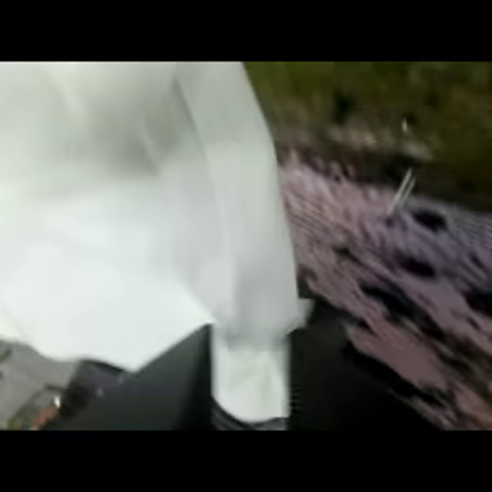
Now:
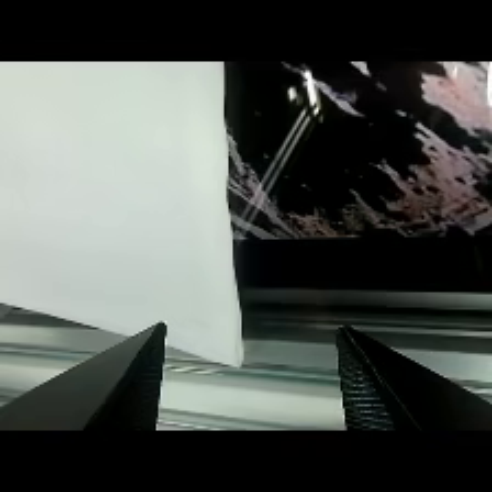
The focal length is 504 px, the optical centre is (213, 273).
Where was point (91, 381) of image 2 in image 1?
on the gripper
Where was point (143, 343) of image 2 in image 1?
on the gripper
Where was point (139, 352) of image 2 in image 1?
on the gripper
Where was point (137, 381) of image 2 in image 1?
on the gripper
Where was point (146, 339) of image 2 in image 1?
on the gripper
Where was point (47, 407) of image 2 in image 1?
on the gripper
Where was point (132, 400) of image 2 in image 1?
on the gripper
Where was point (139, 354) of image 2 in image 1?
on the gripper
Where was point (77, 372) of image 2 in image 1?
on the gripper
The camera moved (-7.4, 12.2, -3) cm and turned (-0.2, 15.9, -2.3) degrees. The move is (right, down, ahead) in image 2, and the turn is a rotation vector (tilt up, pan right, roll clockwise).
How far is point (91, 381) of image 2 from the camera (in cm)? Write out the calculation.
In image 1: it moves with the camera, so can't triangulate
Depth ≈ 12.5 cm
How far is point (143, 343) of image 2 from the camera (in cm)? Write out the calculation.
In image 1: it moves with the camera, so can't triangulate
Depth ≈ 15.3 cm
